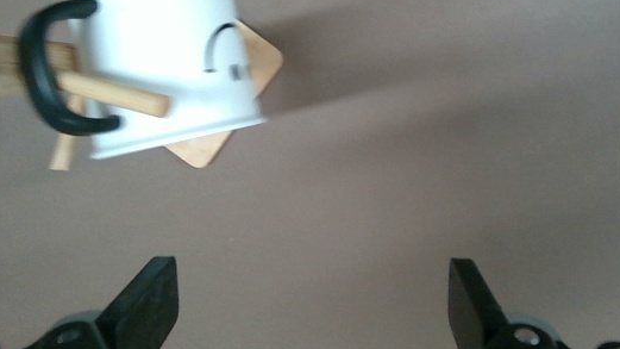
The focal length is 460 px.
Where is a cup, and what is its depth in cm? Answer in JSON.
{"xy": [155, 31], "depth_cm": 22.9}
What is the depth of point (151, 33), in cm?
22.8
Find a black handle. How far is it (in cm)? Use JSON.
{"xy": [38, 76], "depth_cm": 19.8}
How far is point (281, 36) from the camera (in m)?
0.517
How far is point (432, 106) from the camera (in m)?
0.530
